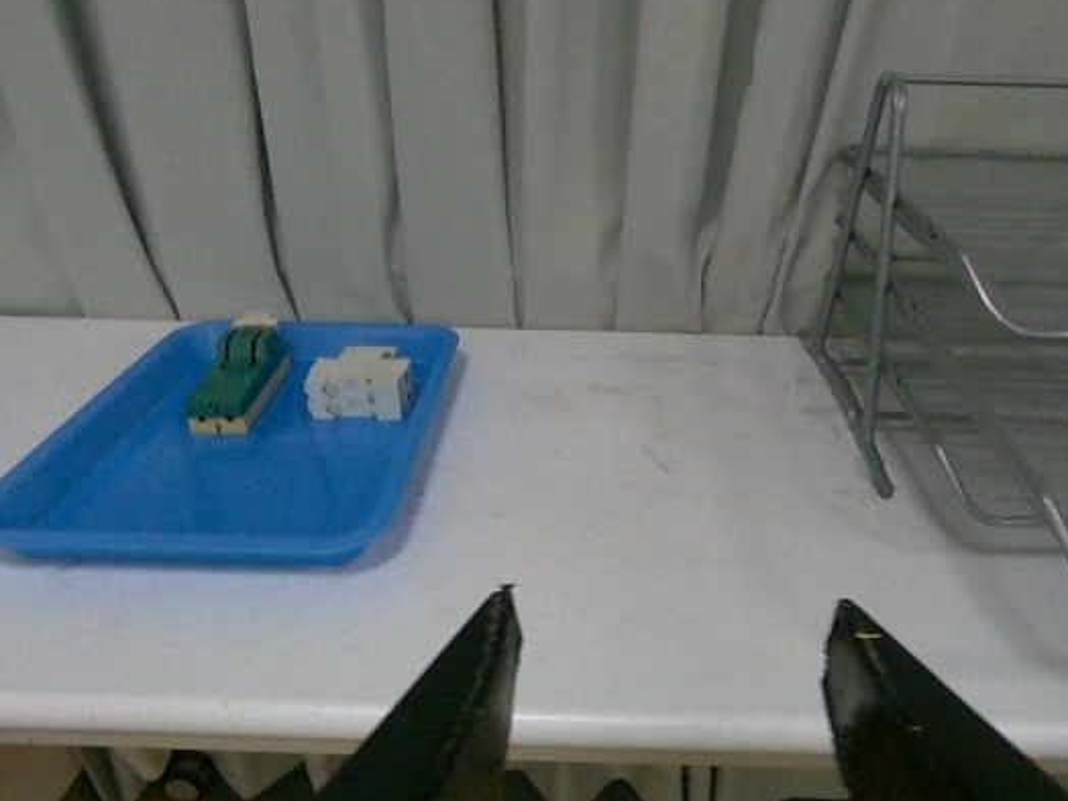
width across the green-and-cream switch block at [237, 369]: 0.057 m.
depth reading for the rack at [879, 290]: 0.585 m.
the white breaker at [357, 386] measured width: 0.082 m.
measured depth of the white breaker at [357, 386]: 0.638 m.
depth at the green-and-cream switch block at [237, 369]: 0.666 m.
